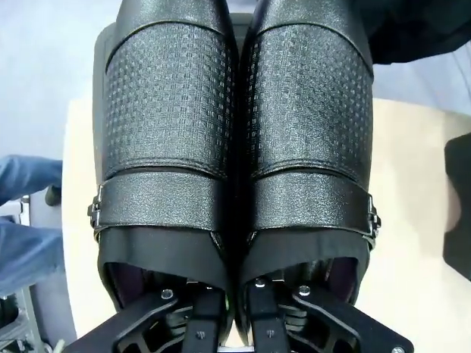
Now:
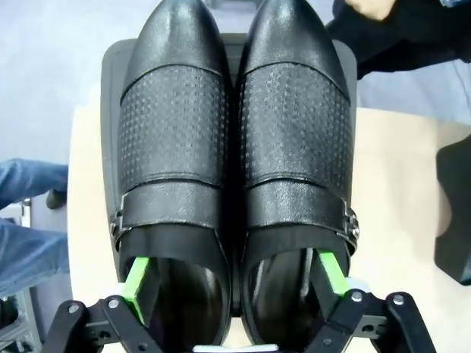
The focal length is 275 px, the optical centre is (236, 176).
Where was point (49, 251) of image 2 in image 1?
[47, 249]
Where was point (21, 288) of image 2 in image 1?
[20, 287]
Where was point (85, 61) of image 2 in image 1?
[82, 56]
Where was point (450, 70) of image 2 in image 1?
[450, 62]
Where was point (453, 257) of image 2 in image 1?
[462, 252]
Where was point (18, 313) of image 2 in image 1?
[18, 312]
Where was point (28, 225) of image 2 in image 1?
[27, 222]
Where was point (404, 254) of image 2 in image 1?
[413, 250]
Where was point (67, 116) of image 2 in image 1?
[65, 111]
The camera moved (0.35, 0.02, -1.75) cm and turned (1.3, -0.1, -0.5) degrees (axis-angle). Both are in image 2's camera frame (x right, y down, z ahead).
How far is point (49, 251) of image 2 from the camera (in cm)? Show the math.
Same point in image 1: (47, 249)
Lens distortion: too large to triangulate
Estimated depth ≈ 69.8 cm
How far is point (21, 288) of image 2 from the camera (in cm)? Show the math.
Same point in image 1: (20, 287)
Lens distortion: too large to triangulate
Estimated depth ≈ 58.0 cm
